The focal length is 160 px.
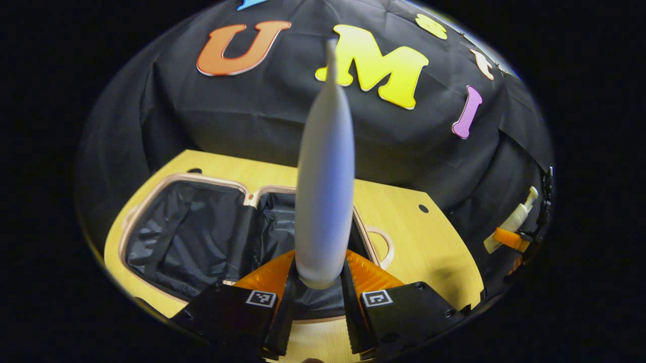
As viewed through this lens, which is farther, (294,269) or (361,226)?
(361,226)

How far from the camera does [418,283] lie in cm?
6.6

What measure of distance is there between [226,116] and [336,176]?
0.540 meters

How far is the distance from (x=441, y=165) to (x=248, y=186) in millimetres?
779

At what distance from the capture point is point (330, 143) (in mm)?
68

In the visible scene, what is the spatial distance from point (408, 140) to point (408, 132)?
3.6 cm

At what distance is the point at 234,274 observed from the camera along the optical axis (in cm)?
15.0

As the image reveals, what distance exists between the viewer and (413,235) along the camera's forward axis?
1.342 feet

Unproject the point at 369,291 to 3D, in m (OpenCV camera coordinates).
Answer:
(0.027, 0.070, 0.072)

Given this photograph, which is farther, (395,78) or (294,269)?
(395,78)

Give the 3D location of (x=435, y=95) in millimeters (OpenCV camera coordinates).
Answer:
(413, -374, 390)

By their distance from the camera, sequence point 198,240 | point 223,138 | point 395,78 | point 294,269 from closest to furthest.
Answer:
point 294,269 < point 198,240 < point 395,78 < point 223,138

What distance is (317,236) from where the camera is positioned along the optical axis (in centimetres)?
7.9

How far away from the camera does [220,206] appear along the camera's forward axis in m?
0.259

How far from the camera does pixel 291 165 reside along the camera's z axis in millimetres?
566

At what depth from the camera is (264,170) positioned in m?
0.503

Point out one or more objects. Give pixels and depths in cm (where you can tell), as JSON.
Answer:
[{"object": "pale grey-white tube", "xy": [324, 191], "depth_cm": 7.2}, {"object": "tabletop", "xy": [429, 242], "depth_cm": 39.4}, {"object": "suitcase", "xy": [151, 201]}]

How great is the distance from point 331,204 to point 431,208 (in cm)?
69.7
